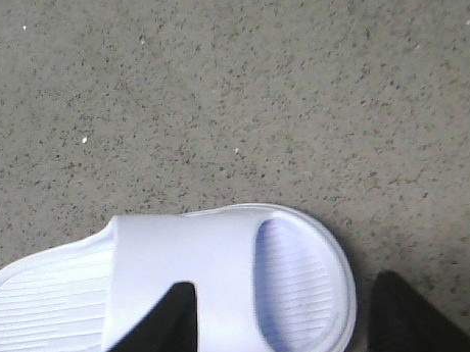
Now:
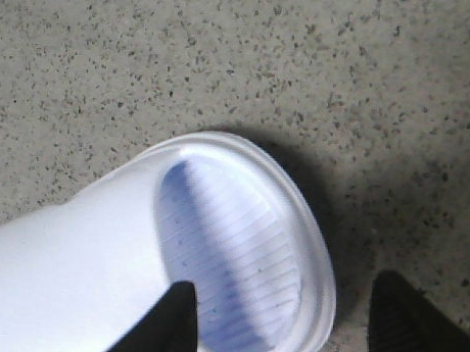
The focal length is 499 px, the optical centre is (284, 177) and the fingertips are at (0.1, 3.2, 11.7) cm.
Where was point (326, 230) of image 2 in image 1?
[357, 289]
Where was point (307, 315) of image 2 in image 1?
[331, 338]
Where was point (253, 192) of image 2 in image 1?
[315, 254]
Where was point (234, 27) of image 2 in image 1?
[322, 153]
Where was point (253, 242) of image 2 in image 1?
[302, 285]
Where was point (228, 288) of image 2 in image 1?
[274, 310]
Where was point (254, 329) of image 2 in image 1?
[285, 342]
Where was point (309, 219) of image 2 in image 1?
[350, 280]
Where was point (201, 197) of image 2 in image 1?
[273, 246]
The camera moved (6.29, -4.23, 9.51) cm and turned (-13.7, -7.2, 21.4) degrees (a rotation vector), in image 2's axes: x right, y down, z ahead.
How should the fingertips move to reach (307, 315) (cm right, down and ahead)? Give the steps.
In image 1: (331, 338)
Lens distortion: small
With the camera's turn undone = (331, 338) rotated by (13.7, 7.2, -21.4) degrees = (424, 180)
Parallax in y = 180 - 315 = -135 px
Pixels from centre = 180 - 177 = 3 px
Depth = (focal length * move down - pixels from centre * move ahead) / parallax = (499 * (-4.23) - 3 * 9.51) / (-135) = (-2110.77 - 28.53) / (-135) = -2139.3 / (-135) = 15.8 cm
Right of the camera = (x - centre x) * depth / focal length = (307 - 284) * 15.8 / 499 = 0.7 cm
Down from the camera = (y - centre y) * depth / focal length = (315 - 177) * 15.8 / 499 = 4.4 cm
Offset = (right, down, depth) - fingertips = (0.7, 4.4, 15.8) - (0.1, 3.2, 11.7) = (0.6, 1.2, 4.1) cm
Between the fingers? no
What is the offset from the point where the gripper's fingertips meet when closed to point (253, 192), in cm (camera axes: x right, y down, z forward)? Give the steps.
In image 1: (315, 254)
Lens distortion: small
With the camera's turn undone = (315, 254) rotated by (13.7, 7.2, -21.4) degrees = (382, 108)
Parallax in x = 382 - 253 = 129 px
Pixels from centre = 382 - 284 = 98 px
Depth = (focal length * move right - pixels from centre * move ahead) / parallax = (499 * 6.29 - 98 * 9.51) / 129 = (3138.71 - 931.98) / 129 = 2206.73 / 129 = 17.1 cm
Right of the camera = (x - centre x) * depth / focal length = (253 - 284) * 17.1 / 499 = -1.1 cm
Down from the camera = (y - centre y) * depth / focal length = (192 - 177) * 17.1 / 499 = 0.5 cm
Offset = (right, down, depth) - fingertips = (-1.1, 0.5, 17.1) - (0.1, 3.2, 11.7) = (-1.2, -2.7, 5.4) cm
Between the fingers? no
